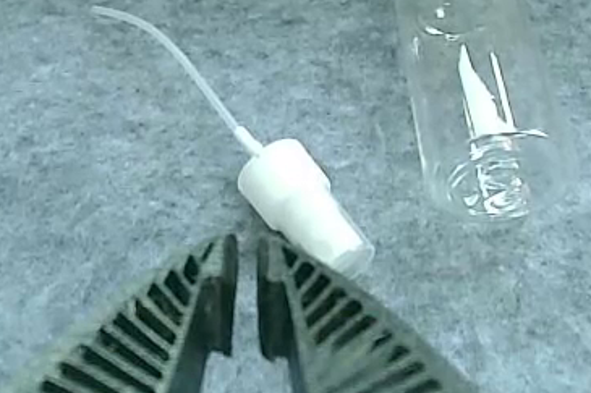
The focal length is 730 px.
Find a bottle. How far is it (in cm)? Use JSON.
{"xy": [496, 160], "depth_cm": 23.1}
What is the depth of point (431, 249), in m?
0.211
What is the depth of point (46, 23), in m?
0.278
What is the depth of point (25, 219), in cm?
22.2
